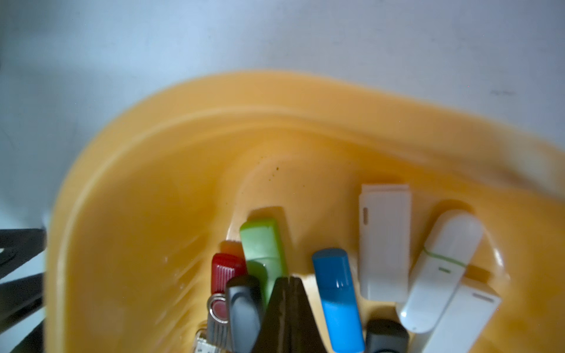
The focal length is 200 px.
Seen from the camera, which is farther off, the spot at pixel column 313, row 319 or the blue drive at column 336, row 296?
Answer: The blue drive at column 336, row 296
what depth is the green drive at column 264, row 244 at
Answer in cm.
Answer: 10 cm
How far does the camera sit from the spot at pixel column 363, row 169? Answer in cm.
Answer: 9 cm
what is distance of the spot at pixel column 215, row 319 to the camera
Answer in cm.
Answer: 11 cm
